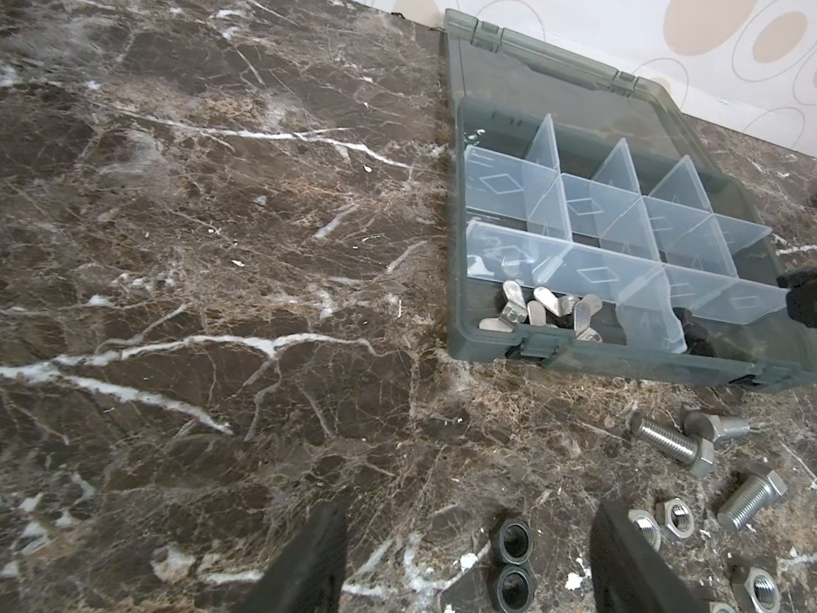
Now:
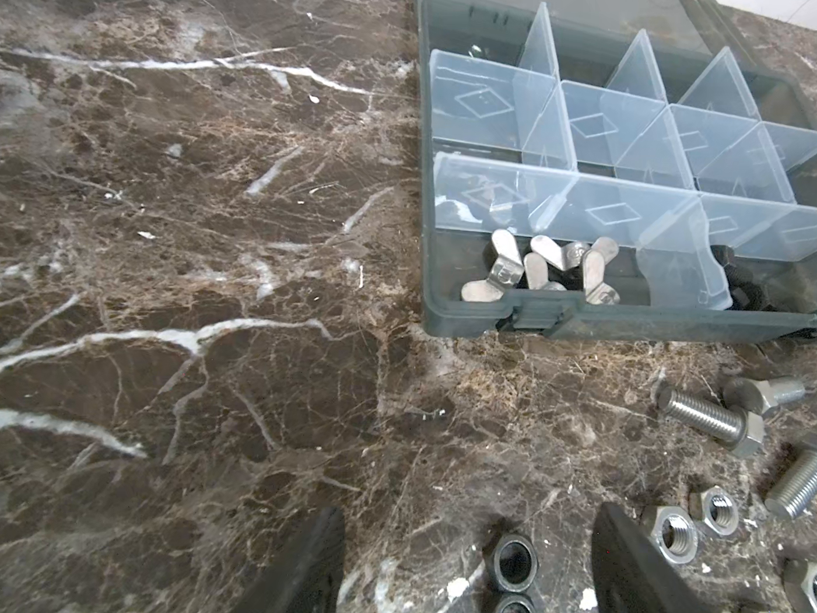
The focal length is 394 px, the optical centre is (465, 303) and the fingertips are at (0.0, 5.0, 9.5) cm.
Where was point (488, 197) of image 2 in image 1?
[501, 255]
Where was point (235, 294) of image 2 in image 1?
[303, 314]
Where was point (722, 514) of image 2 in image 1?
[681, 521]
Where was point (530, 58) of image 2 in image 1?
[537, 152]
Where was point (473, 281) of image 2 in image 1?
[488, 318]
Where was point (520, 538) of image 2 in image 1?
[520, 523]
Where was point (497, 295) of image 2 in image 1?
[507, 329]
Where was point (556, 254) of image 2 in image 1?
[553, 303]
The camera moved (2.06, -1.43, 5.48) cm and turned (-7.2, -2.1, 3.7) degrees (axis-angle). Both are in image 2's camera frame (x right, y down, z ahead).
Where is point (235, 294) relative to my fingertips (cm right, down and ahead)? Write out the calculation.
Match in image 1: (303, 314)
Lens distortion: small
Without the rotation = (303, 314) rotated by (7.2, 2.1, -3.7) degrees = (319, 274)
Disparity in x = 319 - 235 = 84 px
Pixels from centre = 319 - 465 = -146 px
Depth = (focal length * move right - pixels from centre * move ahead) / disparity = (394 * 2.06 - (-146) * 5.48) / 84 = (811.64 - (-800.08)) / 84 = 1611.72 / 84 = 19.2 cm
Right of the camera = (x - centre x) * depth / focal length = (235 - 465) * 19.2 / 394 = -11.2 cm
Down from the camera = (y - centre y) * depth / focal length = (294 - 303) * 19.2 / 394 = -0.4 cm
From the fingertips = (right, down, depth) - fingertips = (-11.2, -0.4, 19.2) - (0.0, 5.0, 9.5) = (-11.2, -5.4, 9.7) cm
Is that point where the fingertips would close? no
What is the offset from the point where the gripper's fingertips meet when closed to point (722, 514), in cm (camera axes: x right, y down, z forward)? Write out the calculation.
Match in image 1: (681, 521)
Lens distortion: small
Without the rotation = (681, 521) rotated by (7.2, 2.1, -3.7) degrees = (699, 450)
Disparity in y = 450 - 514 = -64 px
Pixels from centre = 450 - 303 = 147 px
Depth = (focal length * move down - pixels from centre * move ahead) / disparity = (394 * (-1.43) - 147 * 5.48) / (-64) = (-563.42 - 805.56) / (-64) = -1368.98 / (-64) = 21.4 cm
Right of the camera: about 14.0 cm
Down from the camera: about 10.7 cm
From the fingertips = (right, down, depth) - fingertips = (14.0, 10.7, 21.4) - (0.0, 5.0, 9.5) = (14.0, 5.7, 11.9) cm
Is that point where the fingertips would close? no
